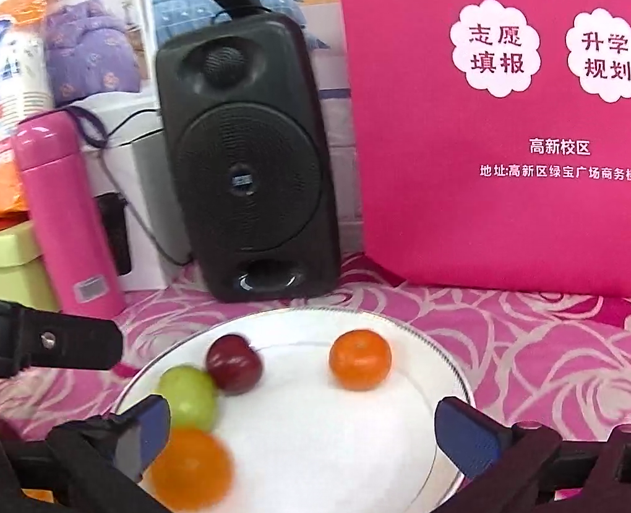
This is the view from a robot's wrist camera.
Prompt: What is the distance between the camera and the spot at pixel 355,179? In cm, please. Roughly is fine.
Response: 44 cm

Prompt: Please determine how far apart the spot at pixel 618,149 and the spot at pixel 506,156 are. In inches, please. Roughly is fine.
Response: 4 in

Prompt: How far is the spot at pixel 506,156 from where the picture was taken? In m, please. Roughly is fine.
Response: 0.31 m

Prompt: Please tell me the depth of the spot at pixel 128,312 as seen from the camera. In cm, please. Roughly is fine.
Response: 39 cm

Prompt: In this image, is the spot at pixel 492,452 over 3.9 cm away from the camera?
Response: yes

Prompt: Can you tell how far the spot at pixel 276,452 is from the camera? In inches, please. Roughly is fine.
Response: 9 in

